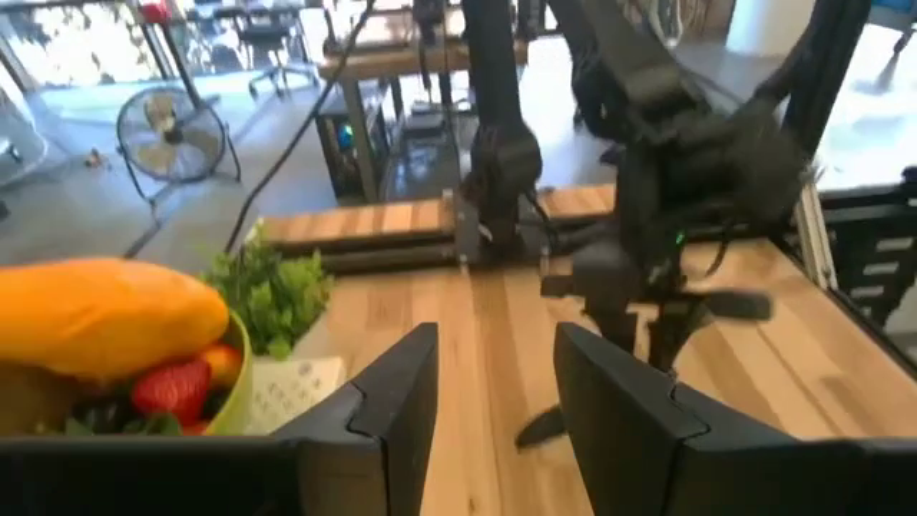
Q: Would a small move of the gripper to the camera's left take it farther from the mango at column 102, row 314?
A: no
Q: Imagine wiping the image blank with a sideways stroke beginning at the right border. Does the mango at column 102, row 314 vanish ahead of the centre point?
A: no
